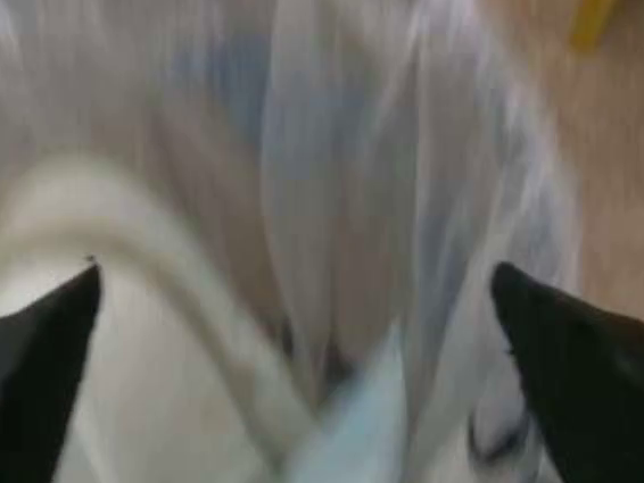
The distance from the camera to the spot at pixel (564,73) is 66 centimetres.
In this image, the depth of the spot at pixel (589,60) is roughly 67 centimetres.
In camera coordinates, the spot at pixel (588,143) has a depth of 61 centimetres.
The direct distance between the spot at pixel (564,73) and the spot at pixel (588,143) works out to 9 centimetres.
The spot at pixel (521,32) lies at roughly 70 centimetres from the camera.
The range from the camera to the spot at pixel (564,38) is 69 centimetres.
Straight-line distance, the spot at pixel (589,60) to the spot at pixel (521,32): 8 centimetres.
